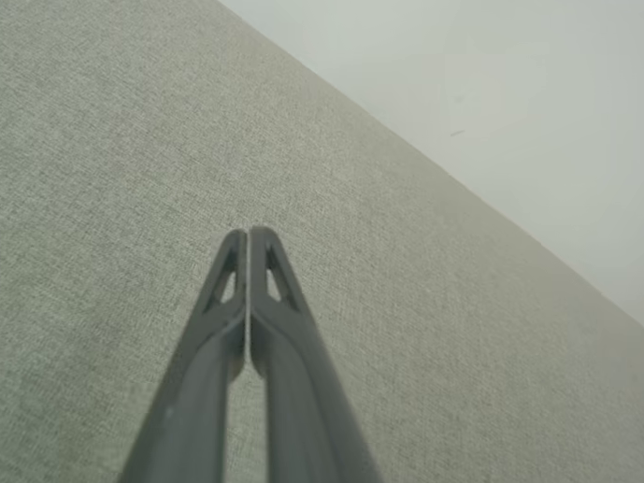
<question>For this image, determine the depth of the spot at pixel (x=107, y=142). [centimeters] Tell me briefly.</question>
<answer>The estimated depth of the spot at pixel (x=107, y=142) from the camera is 20.9 cm.</answer>
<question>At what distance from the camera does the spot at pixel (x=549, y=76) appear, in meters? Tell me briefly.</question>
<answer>The distance between the lens and the spot at pixel (x=549, y=76) is 0.638 m.</answer>
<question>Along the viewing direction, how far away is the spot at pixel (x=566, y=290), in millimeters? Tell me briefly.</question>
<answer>Looking through the camera, the spot at pixel (x=566, y=290) is about 491 mm away.</answer>
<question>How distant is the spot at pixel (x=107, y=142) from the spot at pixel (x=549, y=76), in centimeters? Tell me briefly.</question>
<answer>The distance from the spot at pixel (x=549, y=76) to the spot at pixel (x=107, y=142) is 60.8 cm.</answer>
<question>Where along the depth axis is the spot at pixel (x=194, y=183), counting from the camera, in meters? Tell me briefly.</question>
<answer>The range from the camera to the spot at pixel (x=194, y=183) is 0.230 m.</answer>
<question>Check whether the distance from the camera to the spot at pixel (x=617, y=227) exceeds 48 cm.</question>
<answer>yes</answer>
